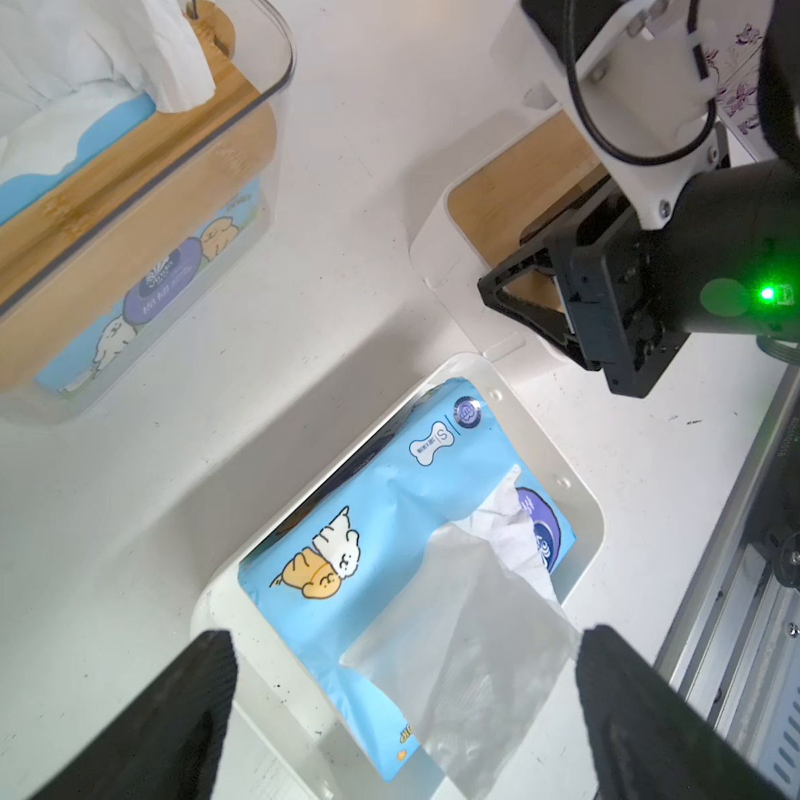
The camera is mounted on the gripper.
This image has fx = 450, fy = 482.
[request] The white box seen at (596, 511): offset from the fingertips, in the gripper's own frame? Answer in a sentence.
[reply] The gripper should go 10.2 cm to the right, 7.5 cm down and 12.8 cm forward.
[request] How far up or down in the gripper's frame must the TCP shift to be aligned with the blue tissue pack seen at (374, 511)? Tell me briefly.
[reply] Go 4.0 cm down.
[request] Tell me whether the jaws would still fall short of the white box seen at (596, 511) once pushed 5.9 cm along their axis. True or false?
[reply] true
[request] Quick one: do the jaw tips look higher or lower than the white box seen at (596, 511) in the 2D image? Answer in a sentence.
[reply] The jaw tips are lower in the 2D image.
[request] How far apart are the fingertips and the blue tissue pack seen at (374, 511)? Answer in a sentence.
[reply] The blue tissue pack seen at (374, 511) lies roughly 9.8 cm from the fingertips.
